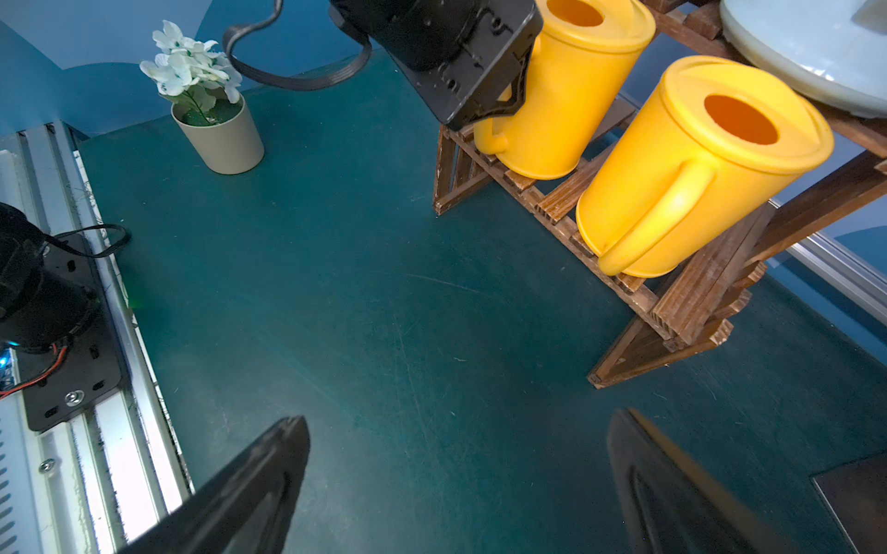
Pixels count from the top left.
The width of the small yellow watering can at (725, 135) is 0.091 metres.
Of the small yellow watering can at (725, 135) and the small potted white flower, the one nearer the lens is the small yellow watering can.
